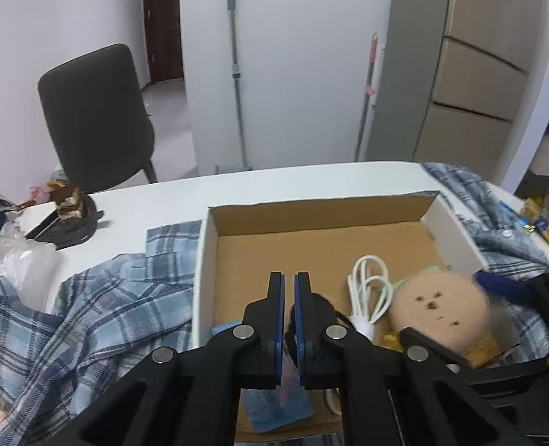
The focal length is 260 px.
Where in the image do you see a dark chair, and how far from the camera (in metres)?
(97, 116), 0.681 metres

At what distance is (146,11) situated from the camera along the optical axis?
2431 mm

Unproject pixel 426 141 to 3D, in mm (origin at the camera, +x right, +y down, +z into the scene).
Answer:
(575, -306, 843)

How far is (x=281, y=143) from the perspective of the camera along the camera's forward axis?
53.49 inches

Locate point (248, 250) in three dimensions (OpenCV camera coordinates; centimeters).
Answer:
(-2.4, 2.6, 24.4)

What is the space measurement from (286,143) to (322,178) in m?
1.083

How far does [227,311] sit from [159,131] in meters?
2.433

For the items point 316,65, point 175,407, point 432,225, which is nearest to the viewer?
point 175,407

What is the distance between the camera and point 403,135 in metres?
0.980

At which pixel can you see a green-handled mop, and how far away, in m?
(236,65), 1.032 m

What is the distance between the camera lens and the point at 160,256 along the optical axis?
0.766 feet

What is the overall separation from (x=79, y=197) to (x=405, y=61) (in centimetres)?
117.1

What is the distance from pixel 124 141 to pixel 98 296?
84.1cm

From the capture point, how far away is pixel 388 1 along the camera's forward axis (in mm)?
811

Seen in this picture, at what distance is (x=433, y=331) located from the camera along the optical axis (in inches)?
5.84

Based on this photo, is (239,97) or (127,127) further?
(239,97)

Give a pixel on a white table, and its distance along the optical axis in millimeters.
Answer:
(289,180), 340 millimeters

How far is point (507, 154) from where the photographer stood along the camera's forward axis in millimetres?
990

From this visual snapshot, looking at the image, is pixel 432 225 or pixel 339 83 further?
pixel 339 83

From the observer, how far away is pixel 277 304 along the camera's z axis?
96mm
